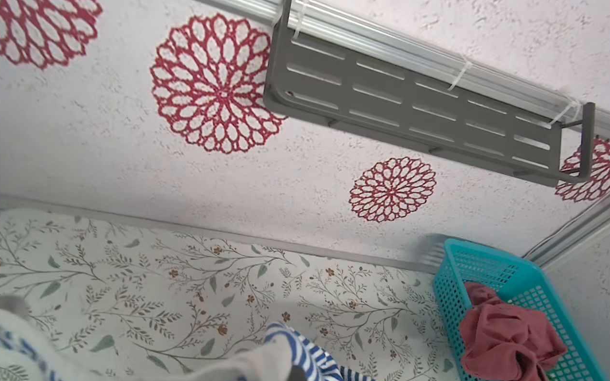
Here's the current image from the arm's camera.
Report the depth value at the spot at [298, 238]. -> 71.6 centimeters
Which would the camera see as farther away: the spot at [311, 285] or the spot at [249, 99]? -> the spot at [311, 285]
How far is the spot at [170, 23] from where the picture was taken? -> 40.6 centimeters
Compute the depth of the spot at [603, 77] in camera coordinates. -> 52.2 centimeters
